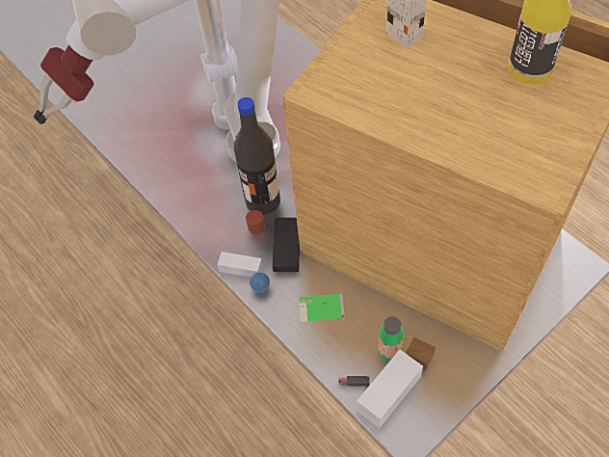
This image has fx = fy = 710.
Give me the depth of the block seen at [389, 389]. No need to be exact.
About 124 centimetres.
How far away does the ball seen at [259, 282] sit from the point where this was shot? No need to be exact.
About 138 centimetres.
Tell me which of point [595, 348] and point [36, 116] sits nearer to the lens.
Point [36, 116].
